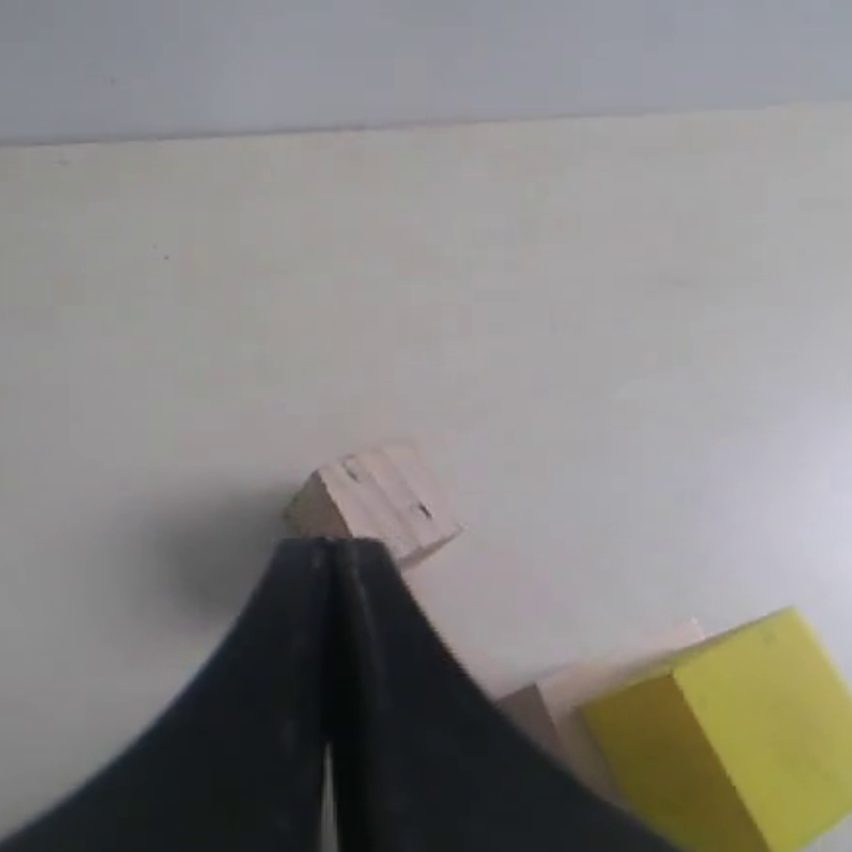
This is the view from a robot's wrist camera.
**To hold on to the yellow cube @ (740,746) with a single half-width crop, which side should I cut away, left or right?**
left

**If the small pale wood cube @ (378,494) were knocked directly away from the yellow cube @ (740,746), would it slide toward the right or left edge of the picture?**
left

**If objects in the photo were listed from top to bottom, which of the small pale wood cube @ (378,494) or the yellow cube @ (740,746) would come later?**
the yellow cube

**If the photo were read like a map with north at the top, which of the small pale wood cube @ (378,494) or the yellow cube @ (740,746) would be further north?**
the small pale wood cube

